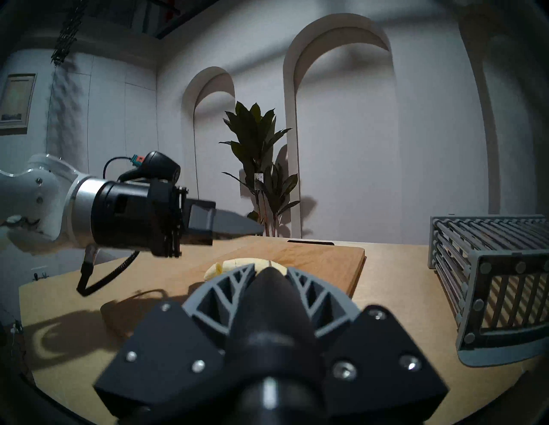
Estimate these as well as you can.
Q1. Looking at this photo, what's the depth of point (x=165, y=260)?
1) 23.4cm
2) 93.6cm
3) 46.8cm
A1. 3) 46.8cm

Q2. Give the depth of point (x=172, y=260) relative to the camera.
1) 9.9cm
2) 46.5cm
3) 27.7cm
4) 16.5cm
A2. 2) 46.5cm

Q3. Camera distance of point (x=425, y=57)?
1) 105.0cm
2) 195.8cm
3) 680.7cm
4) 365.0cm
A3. 1) 105.0cm

